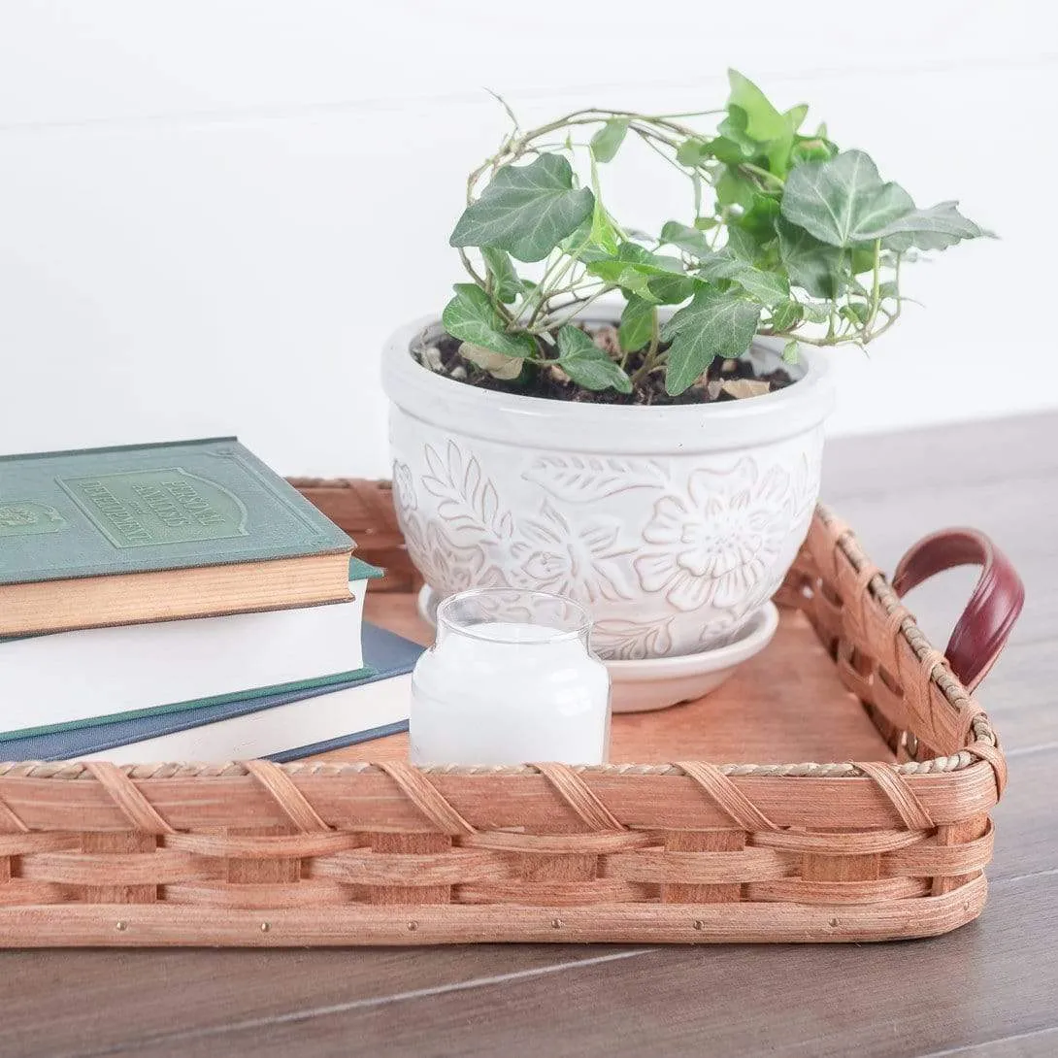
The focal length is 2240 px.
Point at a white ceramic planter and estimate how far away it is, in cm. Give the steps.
Location: (609, 496)
Endpoints: (396, 471), (809, 521)
Size in the image = √((809 - 396)² + (521 - 471)²) = 416 px
True size ≈ 14.9 cm
Depth = focal length × true size / size in the image = 2240 × 14.9 / 416 = 80.2 cm
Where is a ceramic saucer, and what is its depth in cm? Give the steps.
Location: (672, 672)
Endpoints: (421, 614), (757, 653)
Size in the image = √((757 - 421)² + (653 - 614)²) = 338 px
True size ≈ 12.7 cm
Depth = focal length × true size / size in the image = 2240 × 12.7 / 338 = 84.2 cm
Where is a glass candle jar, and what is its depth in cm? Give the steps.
Location: (509, 683)
Endpoints: (412, 688), (609, 677)
Size in the image = √((609 - 412)² + (688 - 677)²) = 197 px
True size ≈ 6.5 cm
Depth = focal length × true size / size in the image = 2240 × 6.5 / 197 = 73.9 cm
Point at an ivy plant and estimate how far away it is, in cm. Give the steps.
Location: (701, 266)
Endpoints: (468, 266), (979, 227)
Size in the image = √((979 - 468)² + (266 - 227)²) = 512 px
True size ≈ 18.5 cm
Depth = focal length × true size / size in the image = 2240 × 18.5 / 512 = 80.9 cm
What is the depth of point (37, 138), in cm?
98.9
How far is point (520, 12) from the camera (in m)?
1.072
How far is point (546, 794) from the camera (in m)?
0.698
